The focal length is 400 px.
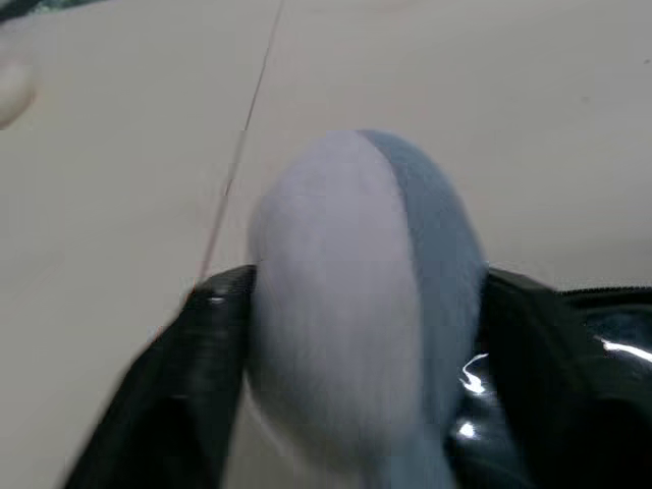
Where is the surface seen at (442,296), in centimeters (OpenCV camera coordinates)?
(2.3, 1.0, 7.8)

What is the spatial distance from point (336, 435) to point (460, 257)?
0.141ft

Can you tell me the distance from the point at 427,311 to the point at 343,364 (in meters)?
0.02

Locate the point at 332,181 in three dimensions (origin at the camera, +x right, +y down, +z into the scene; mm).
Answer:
(2, -15, 90)

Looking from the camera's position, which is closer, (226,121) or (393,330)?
(393,330)

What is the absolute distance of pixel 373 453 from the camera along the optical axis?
6.8 cm

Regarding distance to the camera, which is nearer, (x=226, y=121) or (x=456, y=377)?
(x=456, y=377)

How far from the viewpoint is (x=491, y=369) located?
7.4cm

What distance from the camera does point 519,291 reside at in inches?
2.88

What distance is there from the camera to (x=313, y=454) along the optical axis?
74mm

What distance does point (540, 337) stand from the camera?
0.216ft

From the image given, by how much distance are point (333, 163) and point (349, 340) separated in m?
0.04

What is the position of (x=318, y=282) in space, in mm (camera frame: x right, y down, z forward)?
(-1, 6, 74)

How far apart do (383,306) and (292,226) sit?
25 mm

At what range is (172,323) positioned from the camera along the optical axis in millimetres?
68

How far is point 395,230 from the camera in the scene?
8.0 centimetres

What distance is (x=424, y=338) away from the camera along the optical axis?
0.07 meters

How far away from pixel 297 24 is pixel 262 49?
0.04 metres

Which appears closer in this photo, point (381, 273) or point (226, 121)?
point (381, 273)

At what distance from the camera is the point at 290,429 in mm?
75
